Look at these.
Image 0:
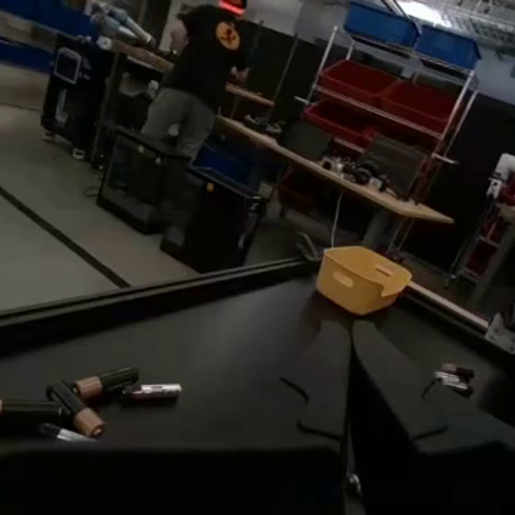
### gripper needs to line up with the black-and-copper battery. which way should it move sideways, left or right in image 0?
left

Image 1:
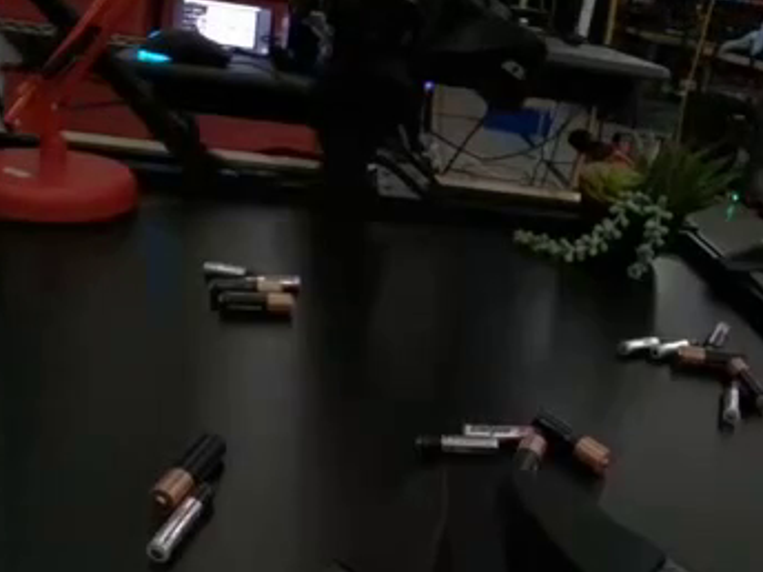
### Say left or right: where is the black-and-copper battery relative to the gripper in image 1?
right

